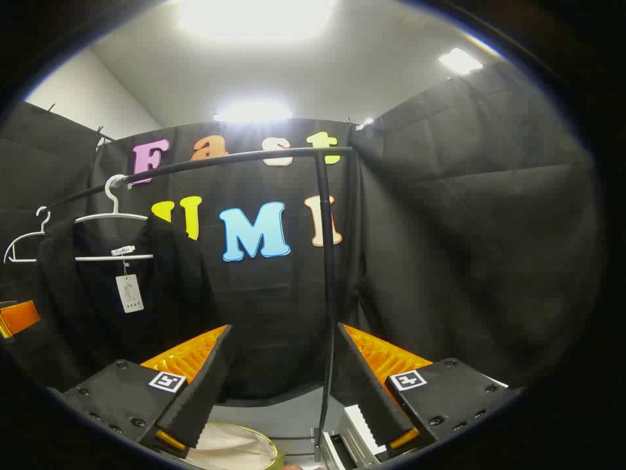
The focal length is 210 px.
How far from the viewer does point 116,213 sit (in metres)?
0.266

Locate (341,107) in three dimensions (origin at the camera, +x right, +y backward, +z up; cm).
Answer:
(48.6, -250.0, 210.1)

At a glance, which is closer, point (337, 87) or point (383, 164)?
point (383, 164)

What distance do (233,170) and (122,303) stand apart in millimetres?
969

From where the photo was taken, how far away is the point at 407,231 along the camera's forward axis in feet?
2.938

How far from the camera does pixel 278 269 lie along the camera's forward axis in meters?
1.019

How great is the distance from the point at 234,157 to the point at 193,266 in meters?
0.249

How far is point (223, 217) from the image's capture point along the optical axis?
988mm

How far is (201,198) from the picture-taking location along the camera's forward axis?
0.979 metres

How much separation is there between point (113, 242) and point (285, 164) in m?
1.007

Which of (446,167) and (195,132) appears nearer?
(446,167)

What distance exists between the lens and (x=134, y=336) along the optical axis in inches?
10.37

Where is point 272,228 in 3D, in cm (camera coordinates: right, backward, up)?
(-20.2, -104.2, 4.0)

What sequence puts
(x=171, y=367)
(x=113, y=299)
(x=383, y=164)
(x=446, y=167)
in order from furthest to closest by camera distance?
(x=383, y=164) > (x=446, y=167) > (x=113, y=299) > (x=171, y=367)

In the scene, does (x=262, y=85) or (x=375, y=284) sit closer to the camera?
(x=375, y=284)

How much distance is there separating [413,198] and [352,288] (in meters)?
0.648

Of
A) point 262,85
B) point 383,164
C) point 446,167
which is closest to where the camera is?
point 446,167

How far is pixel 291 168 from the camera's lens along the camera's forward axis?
1.132 meters

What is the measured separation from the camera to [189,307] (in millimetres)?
345

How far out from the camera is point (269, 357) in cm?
92.6

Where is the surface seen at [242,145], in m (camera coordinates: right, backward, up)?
(-0.404, -1.100, 0.620)

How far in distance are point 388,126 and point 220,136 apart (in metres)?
0.993

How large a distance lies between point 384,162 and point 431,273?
2.159 feet
